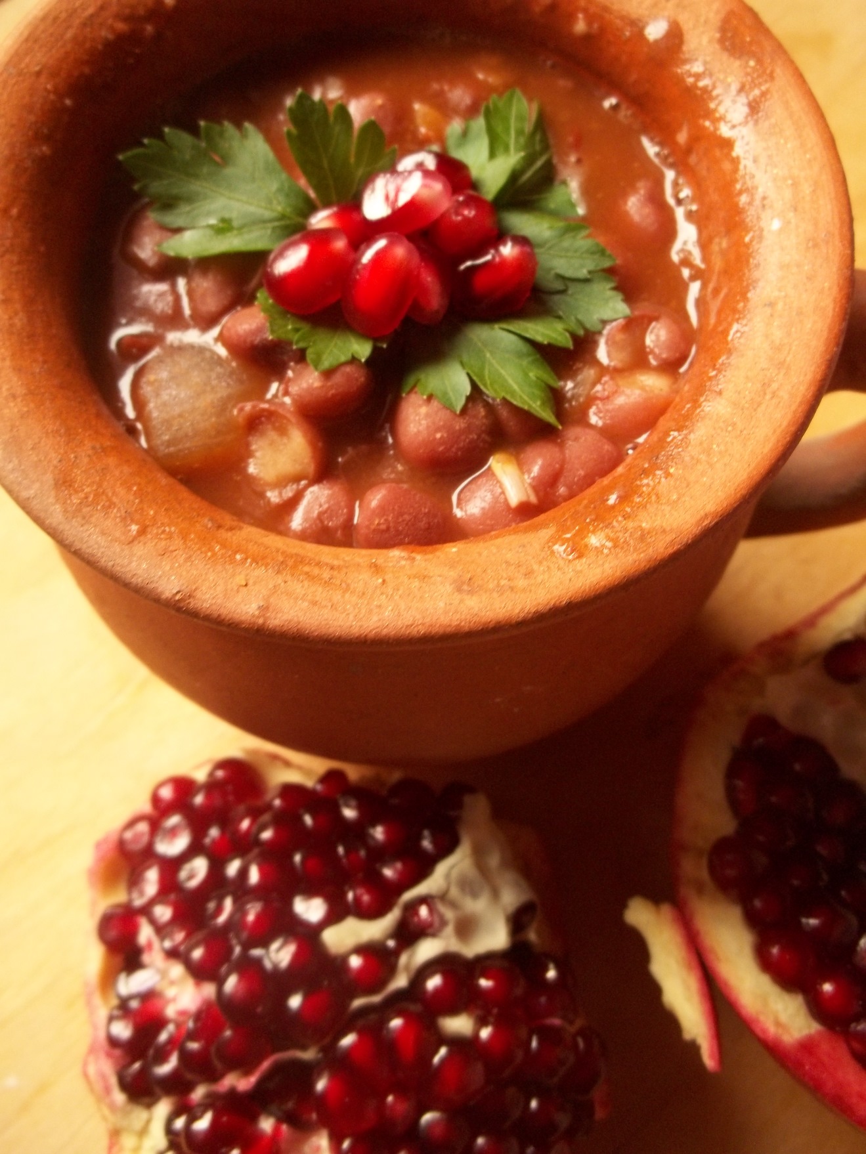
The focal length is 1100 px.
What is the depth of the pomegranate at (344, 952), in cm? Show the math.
Opposite edges: (87, 1054), (601, 1054)
True size ≈ 8.2 cm
Size in pixels = 601 − 87 = 514 px
Distance from the camera = focal length × true size ÷ size in pixels = 1100 × 8.2 ÷ 514 = 17.5 cm
